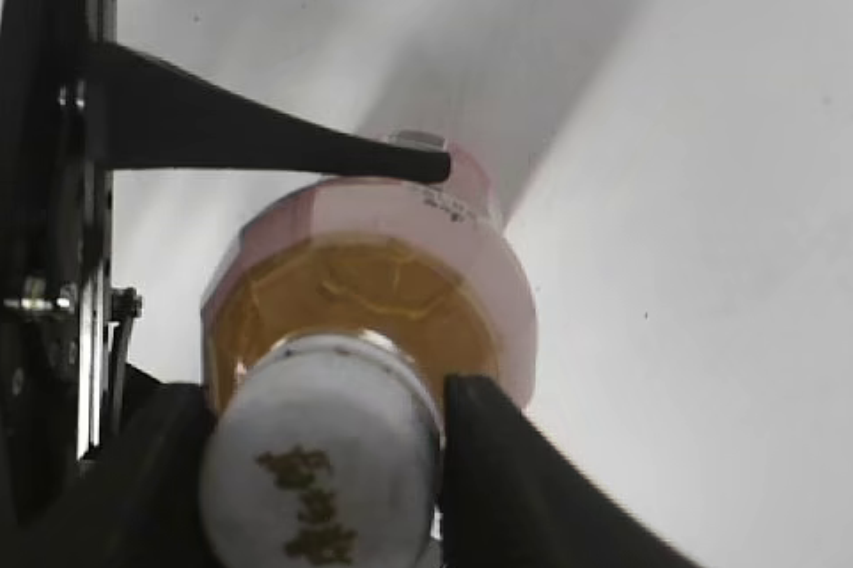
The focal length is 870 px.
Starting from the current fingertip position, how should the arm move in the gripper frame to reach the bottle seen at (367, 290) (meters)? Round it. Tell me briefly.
0.01 m right, 0.01 m up and 0.02 m forward, gripper frame.
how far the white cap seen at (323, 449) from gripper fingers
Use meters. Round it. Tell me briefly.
Around 0.02 m to the white cap seen at (323, 449).
